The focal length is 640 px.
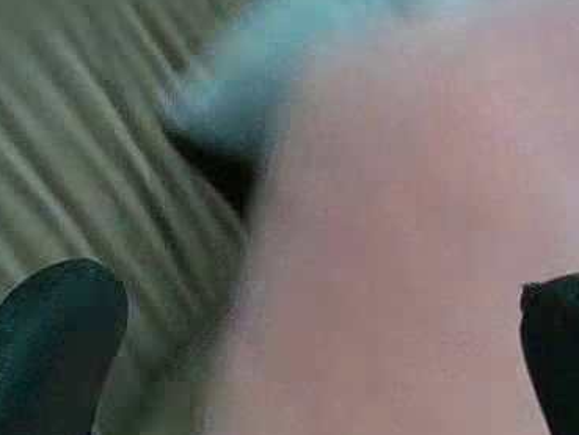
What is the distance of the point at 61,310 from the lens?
0.079m

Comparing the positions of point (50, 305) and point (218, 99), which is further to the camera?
point (218, 99)

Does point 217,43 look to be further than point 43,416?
Yes

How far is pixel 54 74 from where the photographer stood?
47.4 cm

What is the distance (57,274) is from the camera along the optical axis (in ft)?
0.280

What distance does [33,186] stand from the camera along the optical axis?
433 millimetres

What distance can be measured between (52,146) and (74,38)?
9.6cm

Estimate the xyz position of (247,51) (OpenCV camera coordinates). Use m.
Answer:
(-0.033, -0.131, 0.519)

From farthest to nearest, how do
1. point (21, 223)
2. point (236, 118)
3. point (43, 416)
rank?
point (236, 118) > point (21, 223) > point (43, 416)

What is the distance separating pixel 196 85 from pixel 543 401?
0.465m

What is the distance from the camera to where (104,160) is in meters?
0.490

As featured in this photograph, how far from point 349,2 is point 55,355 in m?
0.479

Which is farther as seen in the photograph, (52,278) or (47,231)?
(47,231)

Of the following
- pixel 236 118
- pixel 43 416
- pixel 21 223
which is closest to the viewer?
pixel 43 416

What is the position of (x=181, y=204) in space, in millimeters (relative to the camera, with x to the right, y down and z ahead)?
(-91, -11, 547)

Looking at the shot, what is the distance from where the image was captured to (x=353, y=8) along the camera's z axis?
507mm

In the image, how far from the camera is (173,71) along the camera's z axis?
55.8cm

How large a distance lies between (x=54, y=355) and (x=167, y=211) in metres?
0.465

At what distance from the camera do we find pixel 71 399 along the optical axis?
0.079m

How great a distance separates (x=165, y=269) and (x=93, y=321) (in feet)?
1.462

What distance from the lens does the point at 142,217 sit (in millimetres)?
510

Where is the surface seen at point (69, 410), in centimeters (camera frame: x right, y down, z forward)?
(-2.7, 2.4, 7.9)
